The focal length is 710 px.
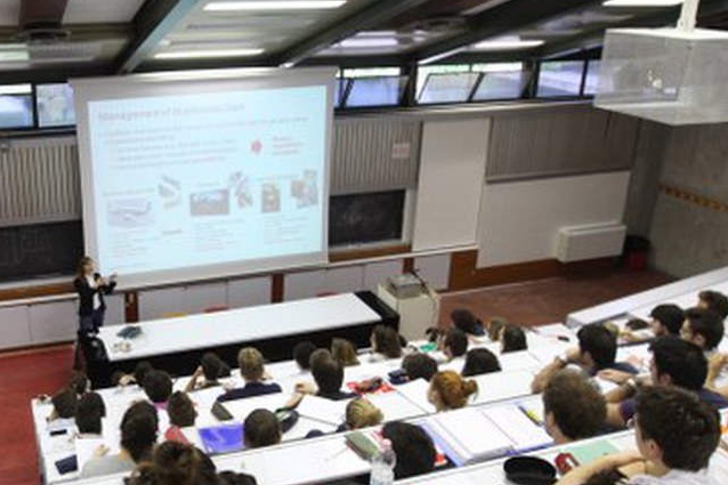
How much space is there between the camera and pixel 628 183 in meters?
12.0

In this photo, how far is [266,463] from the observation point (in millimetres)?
3388

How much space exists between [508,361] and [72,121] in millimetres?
5958

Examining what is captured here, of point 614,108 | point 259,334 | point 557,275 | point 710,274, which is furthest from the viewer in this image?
point 557,275

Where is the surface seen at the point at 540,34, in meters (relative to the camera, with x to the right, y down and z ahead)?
(2.16, -2.60, 9.40)

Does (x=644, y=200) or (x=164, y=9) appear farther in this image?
(x=644, y=200)

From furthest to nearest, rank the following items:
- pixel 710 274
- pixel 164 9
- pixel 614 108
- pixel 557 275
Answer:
pixel 557 275, pixel 710 274, pixel 164 9, pixel 614 108

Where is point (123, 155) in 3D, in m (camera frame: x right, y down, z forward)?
(-2.73, -0.98, 7.83)

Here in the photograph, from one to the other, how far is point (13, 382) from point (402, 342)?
4453mm

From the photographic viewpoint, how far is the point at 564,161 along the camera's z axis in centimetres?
1143

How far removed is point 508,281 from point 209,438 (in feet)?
25.8

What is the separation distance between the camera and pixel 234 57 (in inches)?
350

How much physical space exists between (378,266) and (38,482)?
569 cm

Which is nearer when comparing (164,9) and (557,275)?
(164,9)

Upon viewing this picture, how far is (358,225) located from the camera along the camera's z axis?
10549mm

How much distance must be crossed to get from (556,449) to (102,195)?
616cm

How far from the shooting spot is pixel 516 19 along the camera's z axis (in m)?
7.48

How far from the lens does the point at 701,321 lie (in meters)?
5.42

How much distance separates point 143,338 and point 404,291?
10.5ft

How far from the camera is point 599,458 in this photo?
10.2ft

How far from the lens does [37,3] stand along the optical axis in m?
5.03

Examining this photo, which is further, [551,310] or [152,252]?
[551,310]

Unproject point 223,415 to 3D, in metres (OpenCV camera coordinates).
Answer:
(-0.96, 1.17, 4.71)
